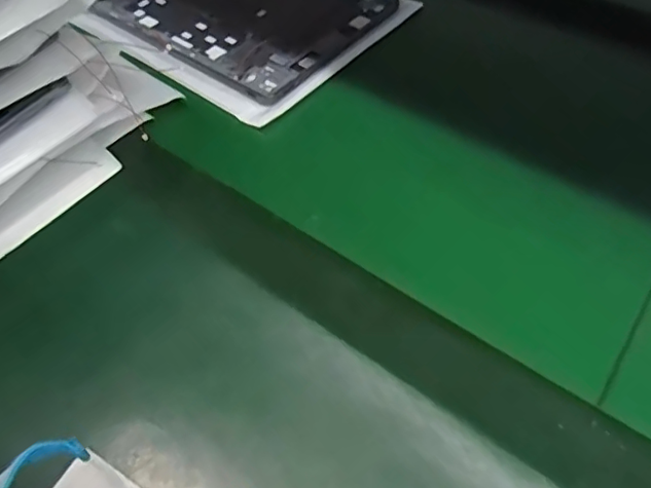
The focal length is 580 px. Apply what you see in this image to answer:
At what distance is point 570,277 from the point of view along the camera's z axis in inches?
13.46

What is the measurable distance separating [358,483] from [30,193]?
0.238 m

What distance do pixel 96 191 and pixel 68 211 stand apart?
2.0 cm

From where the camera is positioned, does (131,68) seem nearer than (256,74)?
Yes

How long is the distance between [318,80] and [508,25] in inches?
7.73

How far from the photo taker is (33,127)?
0.314m

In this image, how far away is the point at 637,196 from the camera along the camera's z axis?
51.2 centimetres

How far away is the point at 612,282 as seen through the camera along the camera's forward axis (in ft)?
1.085

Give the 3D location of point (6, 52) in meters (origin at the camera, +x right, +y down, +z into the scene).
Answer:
(-0.161, -0.097, 0.283)

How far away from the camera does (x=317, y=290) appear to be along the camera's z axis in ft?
1.016

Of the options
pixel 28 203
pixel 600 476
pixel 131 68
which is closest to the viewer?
pixel 600 476

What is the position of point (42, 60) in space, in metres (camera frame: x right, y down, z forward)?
(-0.153, -0.099, 0.304)

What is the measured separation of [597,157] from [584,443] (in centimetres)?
33.3

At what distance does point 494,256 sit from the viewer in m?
0.359

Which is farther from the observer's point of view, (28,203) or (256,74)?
(256,74)

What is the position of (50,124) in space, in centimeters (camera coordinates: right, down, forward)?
(-15.3, -6.7, 31.7)

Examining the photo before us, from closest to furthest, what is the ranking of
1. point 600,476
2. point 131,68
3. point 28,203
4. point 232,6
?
point 600,476 → point 28,203 → point 131,68 → point 232,6

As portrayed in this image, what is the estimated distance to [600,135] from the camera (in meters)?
0.515

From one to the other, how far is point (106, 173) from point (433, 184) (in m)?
0.210

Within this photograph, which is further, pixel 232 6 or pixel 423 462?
pixel 232 6

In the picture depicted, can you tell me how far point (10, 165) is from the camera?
305 millimetres

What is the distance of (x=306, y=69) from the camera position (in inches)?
16.83

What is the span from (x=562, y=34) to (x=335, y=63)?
0.731ft
